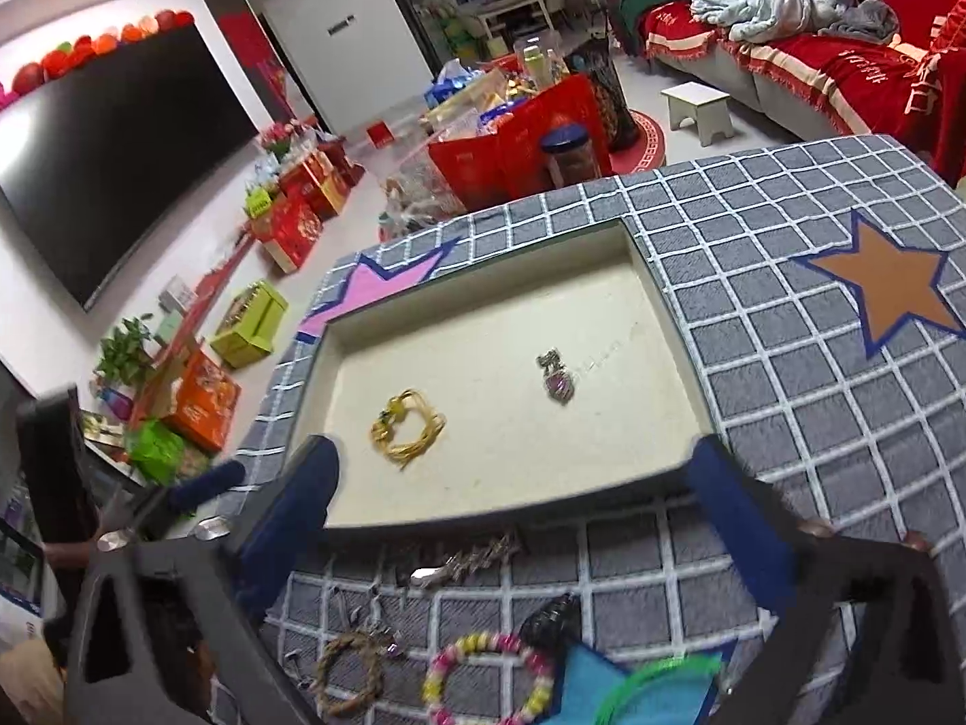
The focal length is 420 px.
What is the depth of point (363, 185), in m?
2.640
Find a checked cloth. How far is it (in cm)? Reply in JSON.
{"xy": [831, 401], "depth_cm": 18.9}
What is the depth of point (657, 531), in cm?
18.6
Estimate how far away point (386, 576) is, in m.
0.216
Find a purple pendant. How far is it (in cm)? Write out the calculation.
Position in the image: (559, 384)
Opposite edges: (548, 351), (566, 403)
Span in pixels = √((566 − 548)² + (403 − 351)²) = 55 px
Actual span ≈ 3.6 cm
Distance = focal length × actual span / span in pixels = 420 × 3.6 / 55 = 27.5 cm
